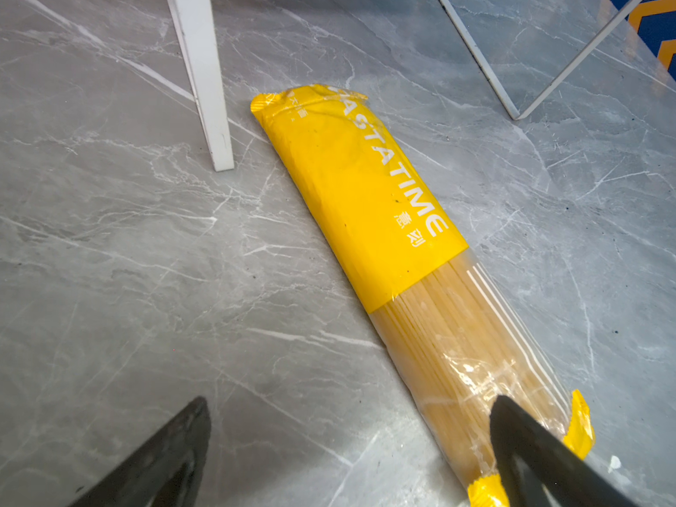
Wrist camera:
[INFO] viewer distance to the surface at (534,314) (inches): 8.3
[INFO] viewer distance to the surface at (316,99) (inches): 7.8
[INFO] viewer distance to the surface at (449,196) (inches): 9.1
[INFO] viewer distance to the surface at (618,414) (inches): 7.8
